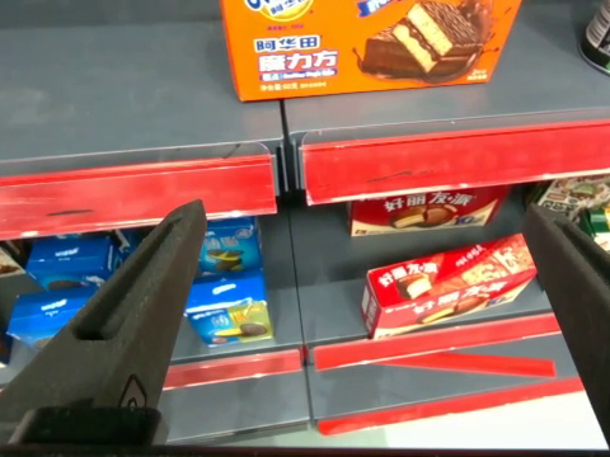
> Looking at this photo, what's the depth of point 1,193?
26.9 centimeters
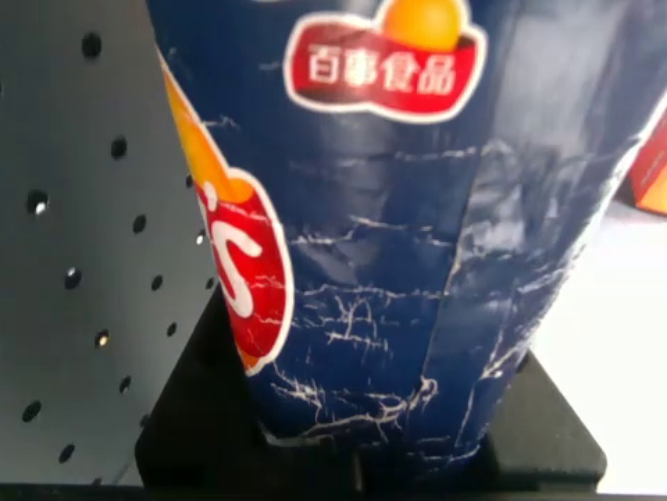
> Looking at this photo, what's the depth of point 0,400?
10.4 centimeters
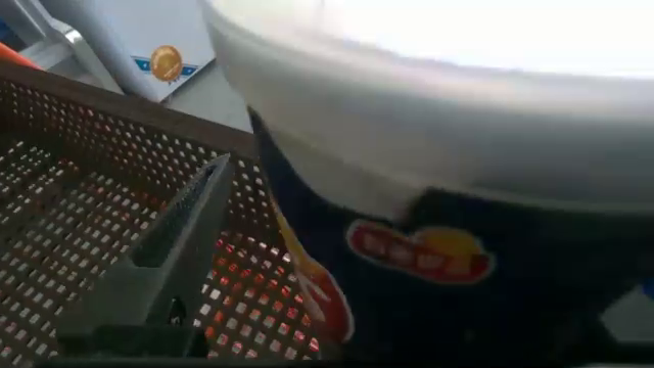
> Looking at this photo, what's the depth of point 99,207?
30.1 centimeters
